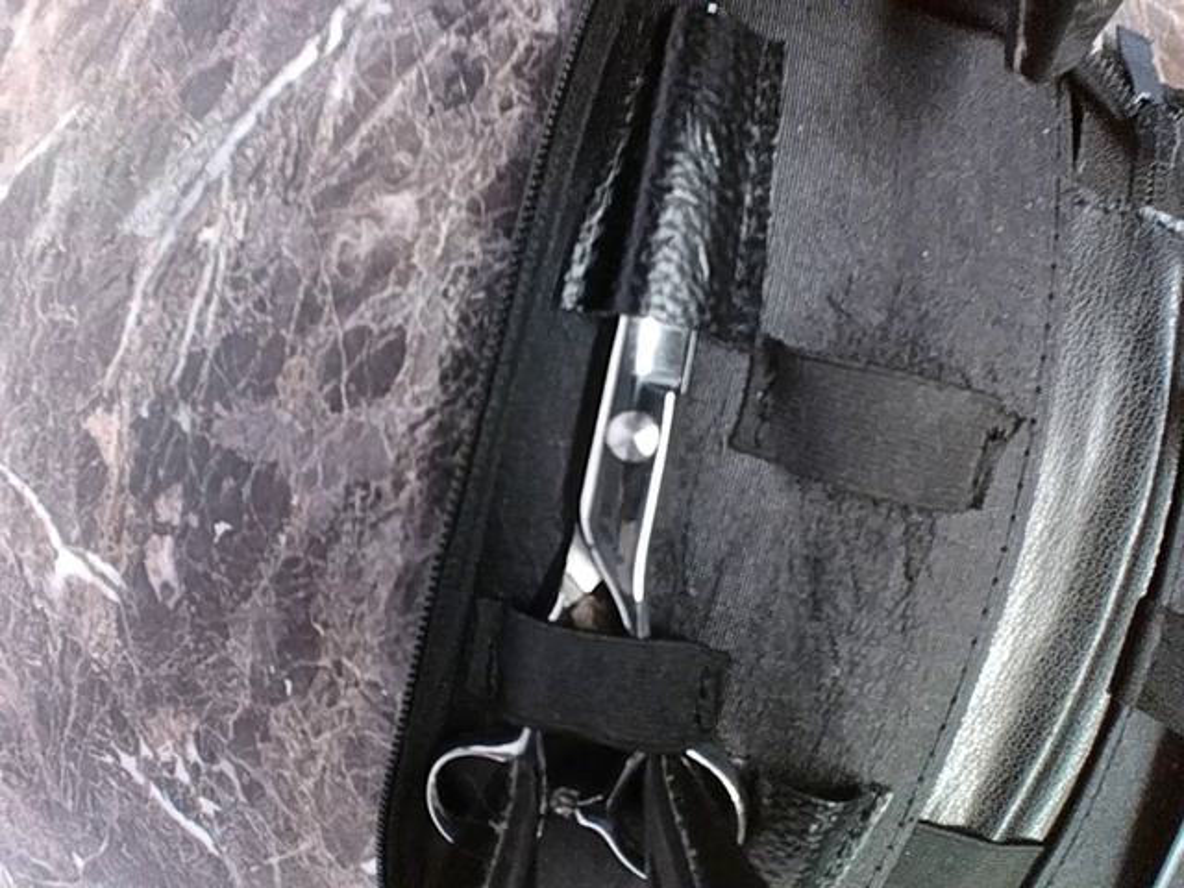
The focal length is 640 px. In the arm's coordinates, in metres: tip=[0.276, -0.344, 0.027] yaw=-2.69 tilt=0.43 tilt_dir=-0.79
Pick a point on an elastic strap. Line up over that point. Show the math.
Elastic strap: at (592, 676)
Going straight down, the gripper lands at: (593, 773)
Offset right in the picture ~ 0.001 m
Offset up in the picture ~ 0.021 m
Picture right, in the arm's axes = (cos(yaw), sin(yaw)) = (cos(-2.69), sin(-2.69)) = (-0.900, -0.436)
Picture up, in the arm's axes = (-sin(yaw), cos(yaw)) = (0.436, -0.900)
Move = offset right * picture right + offset up * picture up = 0.001 * (-0.900, -0.436) + 0.021 * (0.436, -0.900) = (0.008, -0.019) m
Target = tip + move = (0.276, -0.344) + (0.008, -0.019) = (0.284, -0.363) m
Distance to move = sqrt(0.008**2 + (-0.019)**2) = 0.021 m
Already lined up (within 0.02 m)? 0.021 >= 0.02, so no
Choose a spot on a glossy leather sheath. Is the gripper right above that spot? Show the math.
Glossy leather sheath: at (687, 169)
Going straight down, the gripper lands at: (593, 773)
Offset right in the picture ~ 0.017 m
Offset up in the picture ~ 0.096 m
Picture right, in the arm's axes = (cos(yaw), sin(yaw)) = (cos(-2.69), sin(-2.69)) = (-0.900, -0.436)
Picture up, in the arm's axes = (-sin(yaw), cos(yaw)) = (0.436, -0.900)
Move = offset right * picture right + offset up * picture up = 0.017 * (-0.900, -0.436) + 0.096 * (0.436, -0.900) = (0.027, -0.094) m
Target = tip + move = (0.276, -0.344) + (0.027, -0.094) = (0.303, -0.438) m
Distance to move = sqrt(0.027**2 + (-0.094)**2) = 0.098 m
Lined up (within 0.02 m)? 0.098 >= 0.02, so no
